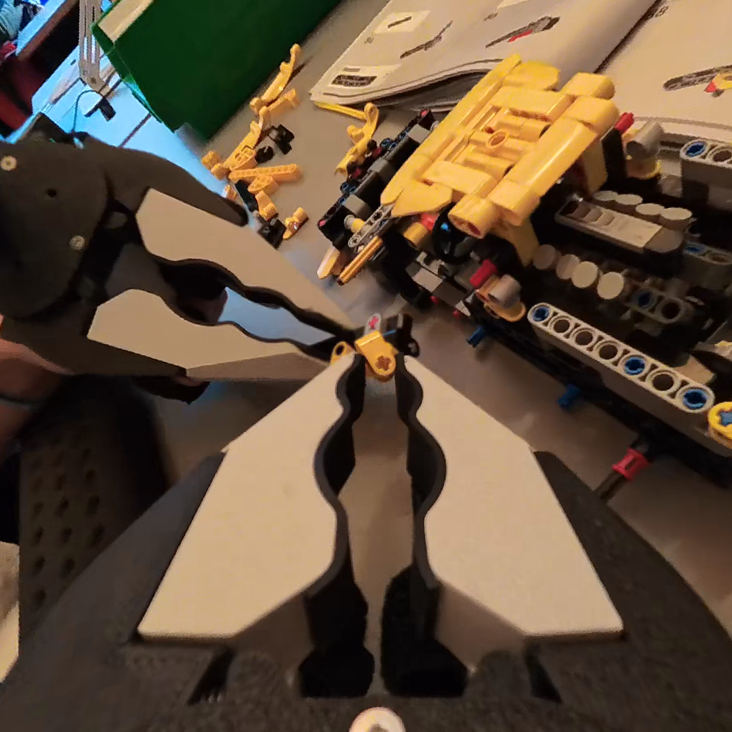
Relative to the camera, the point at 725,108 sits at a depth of 18.8 cm.
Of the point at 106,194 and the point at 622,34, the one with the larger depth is the point at 622,34.
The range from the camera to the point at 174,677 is 5.6 cm.
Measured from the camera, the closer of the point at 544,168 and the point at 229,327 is the point at 544,168.
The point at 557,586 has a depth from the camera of 6.5 cm.
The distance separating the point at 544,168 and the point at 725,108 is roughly 10.9 cm.
